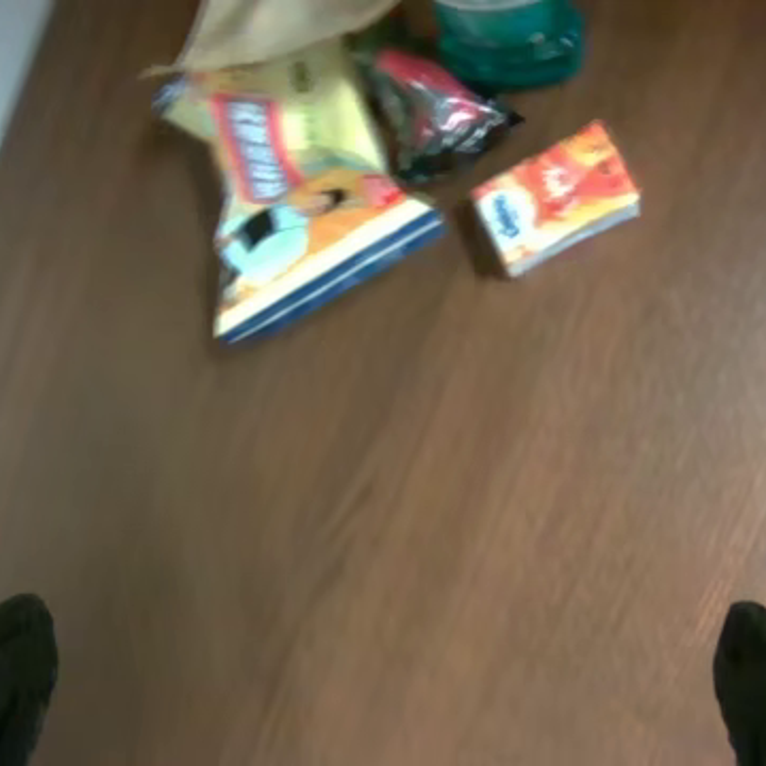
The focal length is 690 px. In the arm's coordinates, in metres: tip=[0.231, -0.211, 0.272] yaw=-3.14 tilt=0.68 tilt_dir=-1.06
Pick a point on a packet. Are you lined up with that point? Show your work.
Packet: at (567, 194)
Going straight down, the gripper lands at: (588, 528)
Gap right in the image: about -0.001 m
Gap up in the image: about 0.171 m
Image right, in the arm's axes = (cos(yaw), sin(yaw)) = (cos(-3.14), sin(-3.14)) = (-1.000, -0.002)
Image up, in the arm's axes = (-sin(yaw), cos(yaw)) = (0.002, -1.000)
Move = gap right * image right + gap up * image up = -0.001 * (-1.000, -0.002) + 0.171 * (0.002, -1.000) = (0.001, -0.171) m
Goal = tip + move = (0.231, -0.211) + (0.001, -0.171) = (0.232, -0.382) m
Distance to move = sqrt(0.001^2 + (-0.171)^2) = 0.171 m
Lined up (within 0.02 m)? 0.171 >= 0.02, so no
